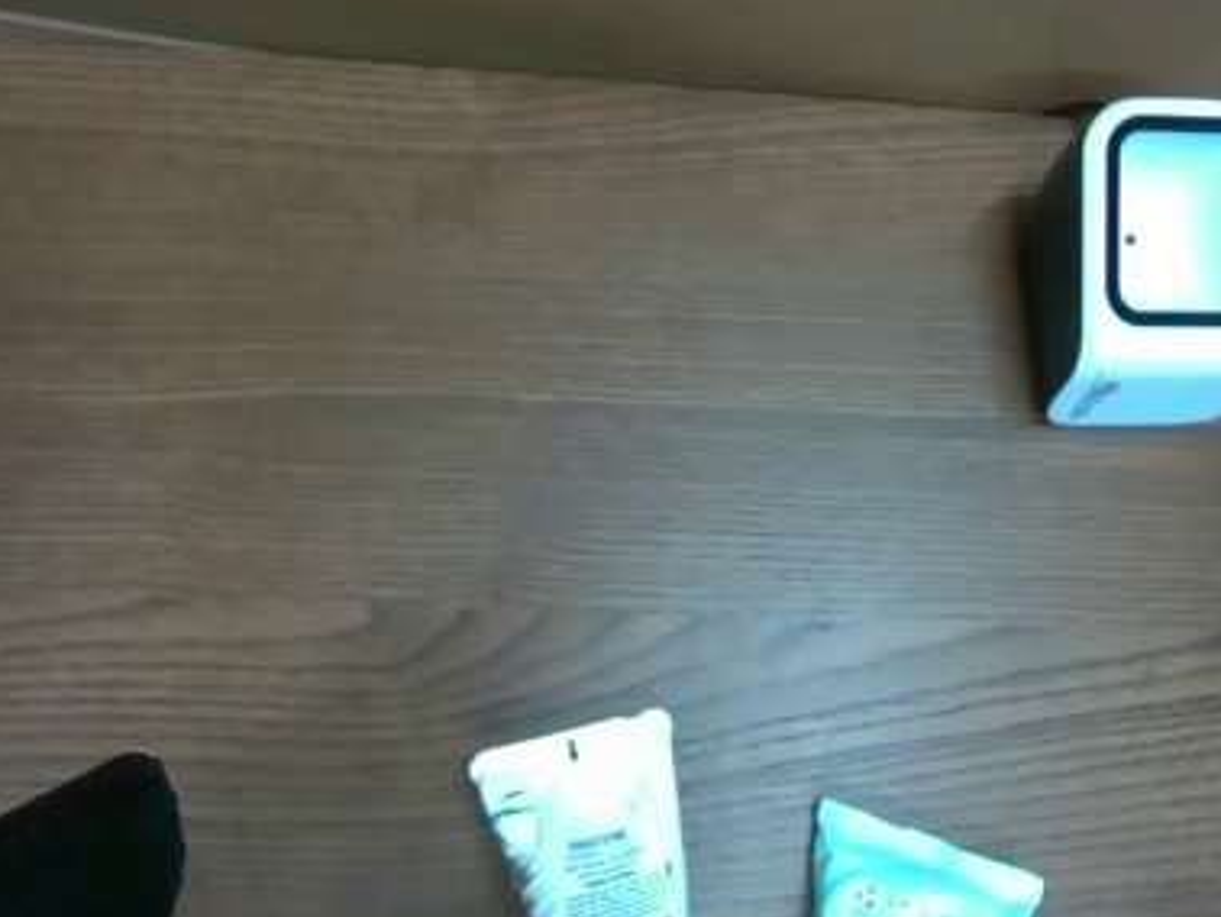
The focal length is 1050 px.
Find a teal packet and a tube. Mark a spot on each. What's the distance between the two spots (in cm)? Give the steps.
Teal packet: pixel (925, 908), depth ~ 38.8 cm
Tube: pixel (573, 786), depth ~ 38.4 cm
Difference in the image plane ~ 13.8 cm
Depth difference = 38.8 - 38.4 = 0.4 cm
Straight-line distance = sqrt(difference in the image plane**2 + depth difference**2) = sqrt(13.8**2 + 0.4**2) = 13.8 cm
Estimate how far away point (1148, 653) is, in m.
0.453
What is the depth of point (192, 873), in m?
0.382
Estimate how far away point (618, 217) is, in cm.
48.4
